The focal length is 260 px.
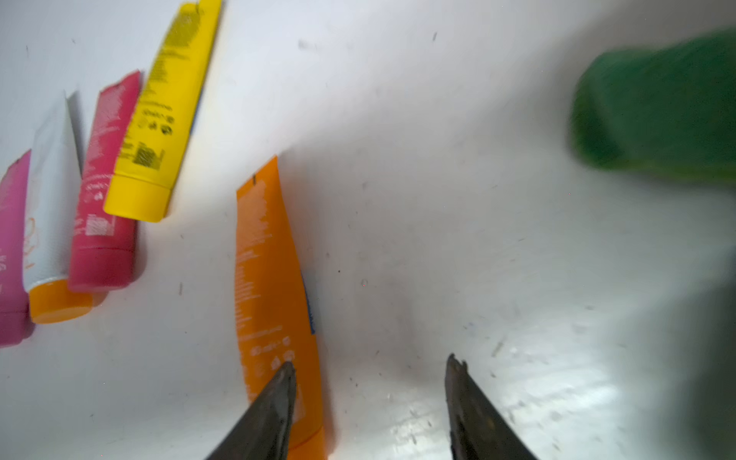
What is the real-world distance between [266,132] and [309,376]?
0.131 metres

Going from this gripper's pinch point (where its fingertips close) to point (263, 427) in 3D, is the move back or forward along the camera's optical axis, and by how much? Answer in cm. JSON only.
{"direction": "back", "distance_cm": 2.7}

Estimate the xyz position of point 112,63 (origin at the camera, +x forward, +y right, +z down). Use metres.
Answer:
(0.206, -0.204, -0.122)

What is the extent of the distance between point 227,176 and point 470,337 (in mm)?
164

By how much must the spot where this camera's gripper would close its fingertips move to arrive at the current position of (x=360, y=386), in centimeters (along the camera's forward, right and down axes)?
(3.4, -0.3, 2.5)

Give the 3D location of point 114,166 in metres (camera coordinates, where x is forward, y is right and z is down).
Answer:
(0.167, -0.165, -0.036)

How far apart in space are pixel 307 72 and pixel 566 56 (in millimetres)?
133

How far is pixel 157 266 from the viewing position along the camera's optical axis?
17.4 cm

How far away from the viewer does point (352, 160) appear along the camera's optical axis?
0.142 m

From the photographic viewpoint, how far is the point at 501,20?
0.126m

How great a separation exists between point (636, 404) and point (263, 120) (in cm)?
21.8

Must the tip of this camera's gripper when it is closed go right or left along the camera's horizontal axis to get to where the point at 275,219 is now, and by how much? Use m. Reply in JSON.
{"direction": "left", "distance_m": 0.047}

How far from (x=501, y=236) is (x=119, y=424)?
0.261 meters

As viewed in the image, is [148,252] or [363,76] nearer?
[363,76]

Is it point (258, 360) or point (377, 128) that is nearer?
point (258, 360)

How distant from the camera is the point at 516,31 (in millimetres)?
123

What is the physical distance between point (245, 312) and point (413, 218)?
9.0 cm

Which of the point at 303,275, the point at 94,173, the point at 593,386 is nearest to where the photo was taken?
the point at 593,386

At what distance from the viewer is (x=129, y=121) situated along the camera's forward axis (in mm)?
177

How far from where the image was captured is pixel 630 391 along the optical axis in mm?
99

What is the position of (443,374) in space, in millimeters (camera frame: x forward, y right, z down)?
(119, 36, 65)

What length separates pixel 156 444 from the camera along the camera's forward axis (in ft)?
0.529

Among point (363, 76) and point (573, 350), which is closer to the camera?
point (573, 350)

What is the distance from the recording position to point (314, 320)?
140mm

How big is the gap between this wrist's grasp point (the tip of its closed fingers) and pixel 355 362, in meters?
0.040

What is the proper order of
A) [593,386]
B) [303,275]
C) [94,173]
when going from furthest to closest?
1. [94,173]
2. [303,275]
3. [593,386]

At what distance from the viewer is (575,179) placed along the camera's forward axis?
11.0 cm
